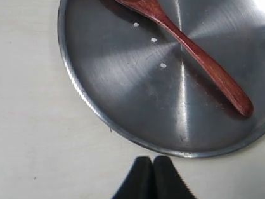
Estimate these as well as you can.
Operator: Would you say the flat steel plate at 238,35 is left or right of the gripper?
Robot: It's right for the flat steel plate at 238,35.
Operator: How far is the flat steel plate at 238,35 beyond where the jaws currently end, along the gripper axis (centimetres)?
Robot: 18 centimetres.
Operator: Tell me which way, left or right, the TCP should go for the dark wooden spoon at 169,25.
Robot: My answer: right.
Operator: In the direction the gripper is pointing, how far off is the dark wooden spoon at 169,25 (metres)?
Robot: Approximately 0.15 metres.
